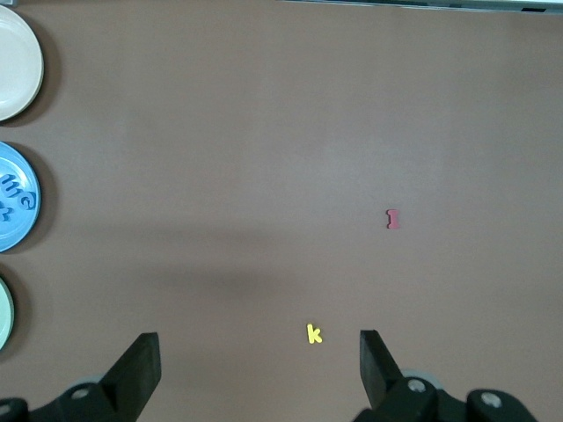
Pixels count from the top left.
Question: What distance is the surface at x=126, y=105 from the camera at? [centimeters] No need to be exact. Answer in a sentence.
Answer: Looking through the camera, the surface at x=126, y=105 is about 58 centimeters away.

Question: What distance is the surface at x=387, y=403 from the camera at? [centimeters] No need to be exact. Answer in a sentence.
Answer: Looking through the camera, the surface at x=387, y=403 is about 10 centimeters away.

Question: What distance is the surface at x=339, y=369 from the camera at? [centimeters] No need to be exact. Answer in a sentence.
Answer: Looking through the camera, the surface at x=339, y=369 is about 59 centimeters away.

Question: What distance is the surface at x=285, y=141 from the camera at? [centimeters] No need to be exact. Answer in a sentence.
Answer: Looking through the camera, the surface at x=285, y=141 is about 57 centimeters away.

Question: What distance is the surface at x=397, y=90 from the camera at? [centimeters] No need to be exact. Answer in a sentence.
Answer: Looking through the camera, the surface at x=397, y=90 is about 56 centimeters away.

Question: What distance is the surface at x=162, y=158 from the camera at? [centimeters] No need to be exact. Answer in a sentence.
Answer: Looking through the camera, the surface at x=162, y=158 is about 58 centimeters away.

